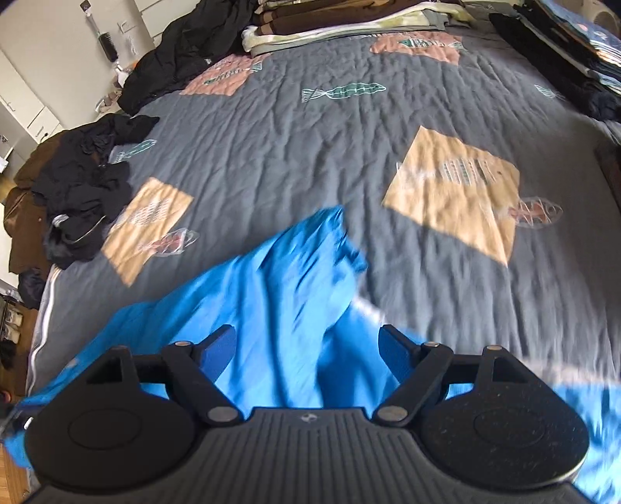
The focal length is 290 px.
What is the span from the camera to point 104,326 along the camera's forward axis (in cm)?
39.0

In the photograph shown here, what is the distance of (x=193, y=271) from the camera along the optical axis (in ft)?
1.281

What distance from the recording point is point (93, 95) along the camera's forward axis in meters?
1.187

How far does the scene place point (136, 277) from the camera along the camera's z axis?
41.5cm

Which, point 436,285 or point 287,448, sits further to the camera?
point 436,285

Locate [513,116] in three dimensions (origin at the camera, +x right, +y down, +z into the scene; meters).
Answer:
(0.386, -0.270, 0.386)

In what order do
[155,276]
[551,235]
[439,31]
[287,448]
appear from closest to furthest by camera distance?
1. [287,448]
2. [551,235]
3. [155,276]
4. [439,31]

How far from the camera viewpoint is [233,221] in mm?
415

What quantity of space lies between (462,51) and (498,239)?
0.558 metres

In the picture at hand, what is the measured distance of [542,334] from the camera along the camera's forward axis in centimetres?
24.3

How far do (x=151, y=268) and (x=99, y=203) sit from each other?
23.9 cm

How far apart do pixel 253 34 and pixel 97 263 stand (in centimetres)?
73.2

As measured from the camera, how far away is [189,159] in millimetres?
521

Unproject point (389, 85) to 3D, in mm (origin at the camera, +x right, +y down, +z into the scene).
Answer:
(164, -351, 486)

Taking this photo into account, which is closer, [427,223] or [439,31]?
[427,223]

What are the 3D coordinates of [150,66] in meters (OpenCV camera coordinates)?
(-0.544, -0.672, 0.720)

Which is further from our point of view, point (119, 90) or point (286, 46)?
point (119, 90)

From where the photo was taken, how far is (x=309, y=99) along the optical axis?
51.4 cm

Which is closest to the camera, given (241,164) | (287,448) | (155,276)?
(287,448)

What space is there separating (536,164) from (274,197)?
426 mm

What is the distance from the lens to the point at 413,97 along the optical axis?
45.5 centimetres

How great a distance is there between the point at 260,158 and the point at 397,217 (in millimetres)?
253

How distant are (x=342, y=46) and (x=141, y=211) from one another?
0.639m
